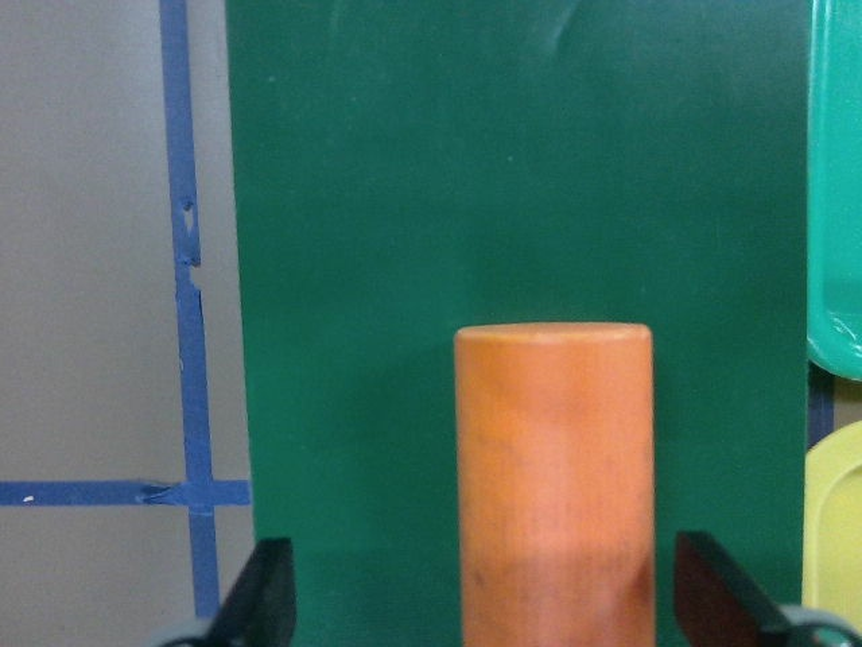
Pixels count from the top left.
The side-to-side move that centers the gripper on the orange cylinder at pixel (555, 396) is 1.4 centimeters right.
